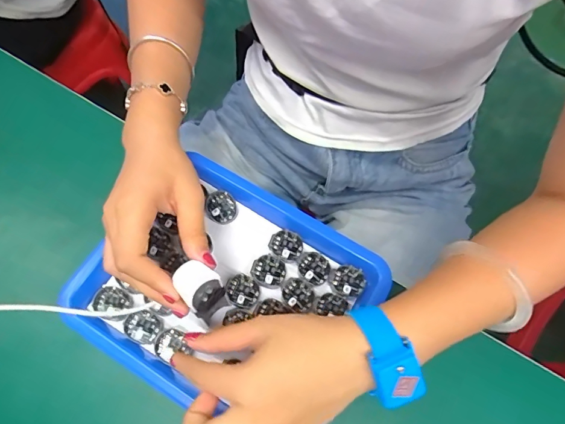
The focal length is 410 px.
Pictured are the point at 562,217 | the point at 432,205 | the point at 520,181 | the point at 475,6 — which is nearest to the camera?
the point at 475,6

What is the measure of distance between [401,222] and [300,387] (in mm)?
268

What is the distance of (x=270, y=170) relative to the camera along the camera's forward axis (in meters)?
0.488

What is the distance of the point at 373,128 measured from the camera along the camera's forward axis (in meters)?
0.407

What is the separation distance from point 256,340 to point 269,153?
27.2 cm

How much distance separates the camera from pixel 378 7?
24.6 cm

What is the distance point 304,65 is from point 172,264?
220 mm

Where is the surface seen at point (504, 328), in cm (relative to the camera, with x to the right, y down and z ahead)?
(15.2, 8.0, 28.5)

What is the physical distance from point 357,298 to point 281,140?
20.6 centimetres

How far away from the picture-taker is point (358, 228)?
47.0 cm

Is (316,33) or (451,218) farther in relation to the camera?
(451,218)

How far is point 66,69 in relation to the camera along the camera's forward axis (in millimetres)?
753

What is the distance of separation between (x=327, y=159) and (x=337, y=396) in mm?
248

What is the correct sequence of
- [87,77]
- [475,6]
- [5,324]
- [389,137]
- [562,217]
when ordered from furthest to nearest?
[87,77]
[389,137]
[5,324]
[562,217]
[475,6]

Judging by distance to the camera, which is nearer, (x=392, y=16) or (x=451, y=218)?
(x=392, y=16)

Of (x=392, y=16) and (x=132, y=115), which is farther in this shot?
(x=132, y=115)

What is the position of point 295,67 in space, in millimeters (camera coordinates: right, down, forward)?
(12, -141, 400)

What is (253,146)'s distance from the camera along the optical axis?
492 mm

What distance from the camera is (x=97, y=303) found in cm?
32.0

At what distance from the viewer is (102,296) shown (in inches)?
12.67

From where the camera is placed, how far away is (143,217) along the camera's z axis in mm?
260

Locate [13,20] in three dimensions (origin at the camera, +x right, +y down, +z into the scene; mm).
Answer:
(-395, -281, 583)

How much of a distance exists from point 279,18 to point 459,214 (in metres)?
0.336
